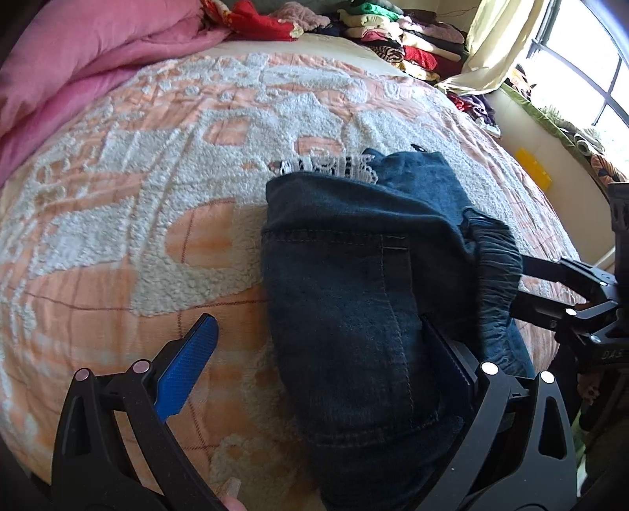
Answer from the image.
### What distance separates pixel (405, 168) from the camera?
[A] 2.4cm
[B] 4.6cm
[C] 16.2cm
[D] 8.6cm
C

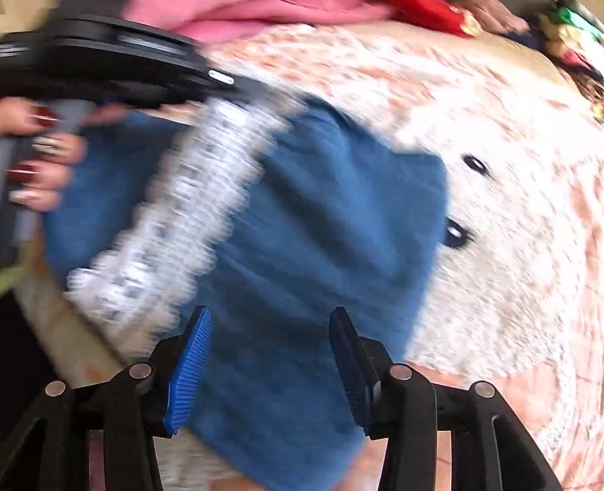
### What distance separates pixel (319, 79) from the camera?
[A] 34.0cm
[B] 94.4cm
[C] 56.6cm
A

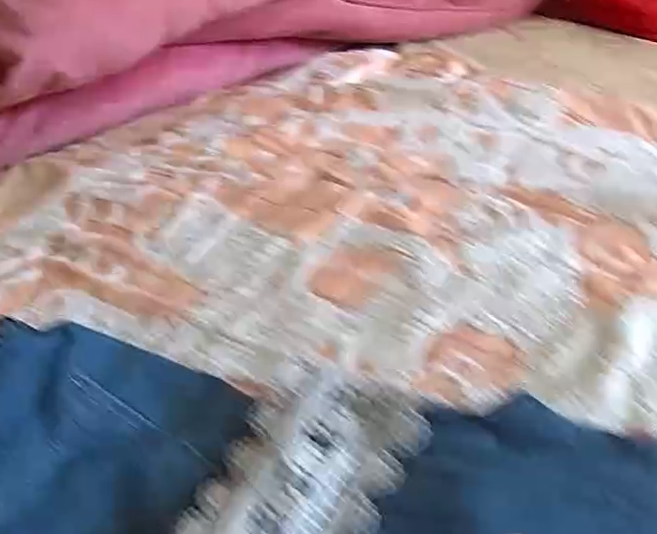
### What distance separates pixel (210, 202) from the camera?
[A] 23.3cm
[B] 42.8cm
B

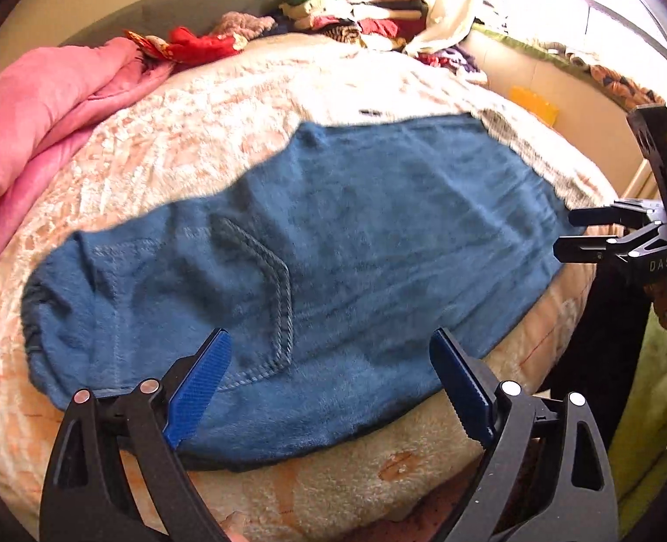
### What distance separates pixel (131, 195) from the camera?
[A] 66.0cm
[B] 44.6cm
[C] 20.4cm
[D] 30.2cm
C

